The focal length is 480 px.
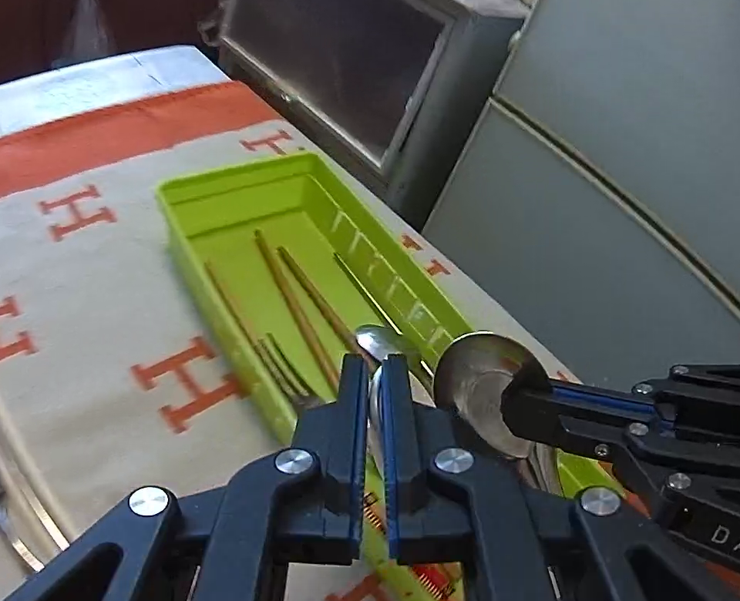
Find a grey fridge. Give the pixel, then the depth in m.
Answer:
(697,101), 0.421 m

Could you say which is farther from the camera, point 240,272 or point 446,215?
point 446,215

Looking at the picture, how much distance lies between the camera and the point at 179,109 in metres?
0.372

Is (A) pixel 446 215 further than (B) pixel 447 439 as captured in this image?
Yes

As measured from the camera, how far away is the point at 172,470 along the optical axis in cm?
20.5

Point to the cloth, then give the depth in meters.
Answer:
(81, 371), 0.216 meters

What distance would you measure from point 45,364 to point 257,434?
12.1 centimetres

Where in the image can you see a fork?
(281,371)

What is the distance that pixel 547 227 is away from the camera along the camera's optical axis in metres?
0.645

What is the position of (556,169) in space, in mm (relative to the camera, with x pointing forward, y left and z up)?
(596, -257, 174)

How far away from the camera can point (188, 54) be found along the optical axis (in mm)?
448

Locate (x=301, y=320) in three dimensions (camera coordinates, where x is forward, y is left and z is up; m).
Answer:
(0.277, 0.040, -0.012)

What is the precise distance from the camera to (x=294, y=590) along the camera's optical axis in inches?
7.37

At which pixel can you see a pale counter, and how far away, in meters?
(4,101), 0.314 meters

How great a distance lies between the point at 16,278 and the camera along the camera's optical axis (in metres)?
0.229

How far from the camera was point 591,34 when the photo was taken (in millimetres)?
474

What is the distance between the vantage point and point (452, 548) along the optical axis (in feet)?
0.222

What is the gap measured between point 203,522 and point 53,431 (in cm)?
18.3

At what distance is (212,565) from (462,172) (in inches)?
28.14

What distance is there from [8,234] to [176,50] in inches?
12.45

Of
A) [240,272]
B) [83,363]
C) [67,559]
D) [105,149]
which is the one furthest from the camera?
[105,149]
